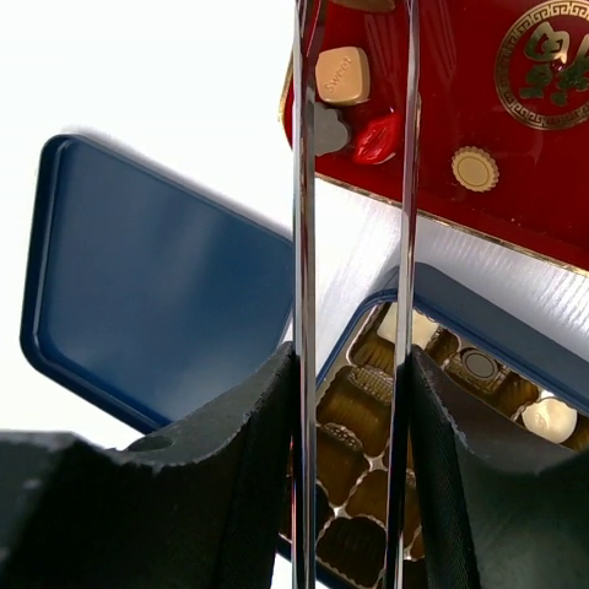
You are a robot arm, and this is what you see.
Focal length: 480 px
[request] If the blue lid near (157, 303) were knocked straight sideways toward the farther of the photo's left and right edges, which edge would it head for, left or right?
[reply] right
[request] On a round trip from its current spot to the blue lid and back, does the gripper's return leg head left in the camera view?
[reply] no
